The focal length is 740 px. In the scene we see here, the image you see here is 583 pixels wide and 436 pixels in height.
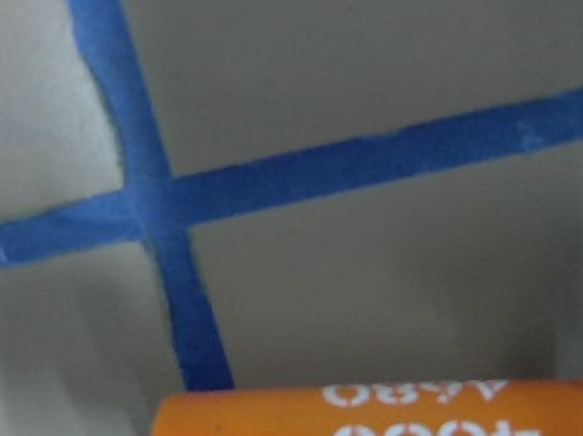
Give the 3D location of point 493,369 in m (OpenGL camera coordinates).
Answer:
(0.042, -0.032, -0.154)

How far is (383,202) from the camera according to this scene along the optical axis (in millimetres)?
143

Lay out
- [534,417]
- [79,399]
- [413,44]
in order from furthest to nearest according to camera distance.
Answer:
[79,399] > [413,44] > [534,417]

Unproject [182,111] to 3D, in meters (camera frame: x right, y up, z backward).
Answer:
(-0.020, 0.020, -0.137)

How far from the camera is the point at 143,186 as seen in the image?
0.142m

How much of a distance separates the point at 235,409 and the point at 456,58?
0.239 ft

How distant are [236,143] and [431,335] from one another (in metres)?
0.056

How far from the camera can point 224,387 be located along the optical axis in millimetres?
155

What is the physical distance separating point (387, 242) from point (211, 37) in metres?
0.051

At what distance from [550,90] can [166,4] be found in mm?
71

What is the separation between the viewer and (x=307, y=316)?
15.0 cm

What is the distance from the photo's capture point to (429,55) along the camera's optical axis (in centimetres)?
13.4

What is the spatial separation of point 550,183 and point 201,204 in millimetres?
67

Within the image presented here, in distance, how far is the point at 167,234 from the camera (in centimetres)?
14.5

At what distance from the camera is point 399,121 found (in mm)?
138

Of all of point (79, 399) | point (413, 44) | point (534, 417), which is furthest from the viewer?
point (79, 399)

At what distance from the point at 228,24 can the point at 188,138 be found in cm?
2.2

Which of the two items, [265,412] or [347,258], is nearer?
[265,412]

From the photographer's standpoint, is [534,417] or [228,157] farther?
[228,157]

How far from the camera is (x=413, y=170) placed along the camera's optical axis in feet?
0.461

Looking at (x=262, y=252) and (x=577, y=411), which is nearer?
(x=577, y=411)

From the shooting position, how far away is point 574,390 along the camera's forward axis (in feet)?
0.394

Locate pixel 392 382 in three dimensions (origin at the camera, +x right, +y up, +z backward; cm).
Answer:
(2.1, -3.4, -15.5)
